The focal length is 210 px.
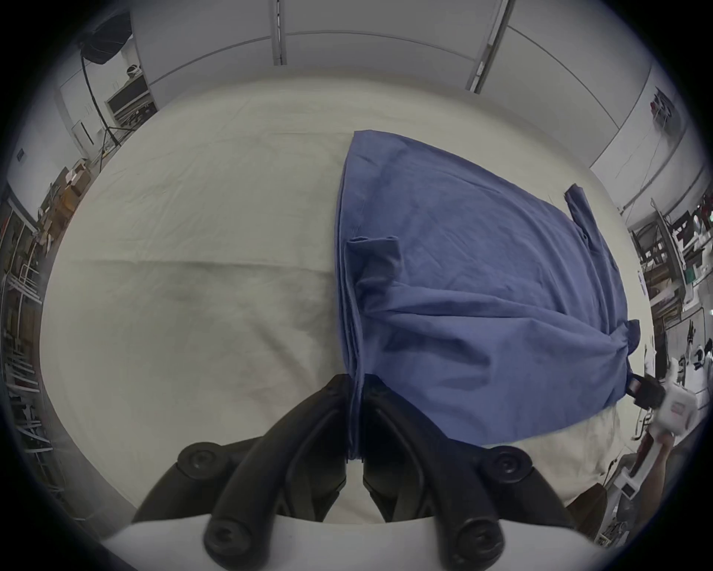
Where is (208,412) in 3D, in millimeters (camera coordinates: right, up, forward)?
(-114, -97, 117)

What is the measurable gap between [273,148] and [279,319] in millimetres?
208

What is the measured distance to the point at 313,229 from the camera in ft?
0.572

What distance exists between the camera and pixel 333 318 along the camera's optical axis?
151 mm

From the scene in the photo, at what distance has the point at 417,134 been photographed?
248 mm

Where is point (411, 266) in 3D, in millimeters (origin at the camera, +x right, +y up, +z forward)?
(45, 16, 168)

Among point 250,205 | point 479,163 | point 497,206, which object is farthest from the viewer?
point 479,163

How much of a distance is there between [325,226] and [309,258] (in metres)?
0.033

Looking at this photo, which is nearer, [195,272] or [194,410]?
[194,410]

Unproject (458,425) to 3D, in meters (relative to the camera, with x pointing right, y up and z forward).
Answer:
(0.081, -0.111, 0.132)

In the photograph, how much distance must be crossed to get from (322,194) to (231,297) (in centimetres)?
12.4

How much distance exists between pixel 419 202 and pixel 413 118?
0.688ft

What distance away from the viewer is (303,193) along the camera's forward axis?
0.188m

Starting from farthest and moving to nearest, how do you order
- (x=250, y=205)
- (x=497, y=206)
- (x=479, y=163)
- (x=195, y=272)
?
(x=479, y=163), (x=497, y=206), (x=250, y=205), (x=195, y=272)

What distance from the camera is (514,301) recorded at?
0.167m

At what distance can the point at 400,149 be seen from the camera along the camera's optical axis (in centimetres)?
21.8

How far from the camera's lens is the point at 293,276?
15.9 centimetres

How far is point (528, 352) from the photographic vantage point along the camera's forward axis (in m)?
0.155

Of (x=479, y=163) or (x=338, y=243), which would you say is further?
(x=479, y=163)

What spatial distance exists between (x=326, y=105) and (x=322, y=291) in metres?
0.325

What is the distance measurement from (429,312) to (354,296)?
0.060m

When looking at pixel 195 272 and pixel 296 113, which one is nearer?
pixel 195 272

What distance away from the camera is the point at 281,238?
16.9cm
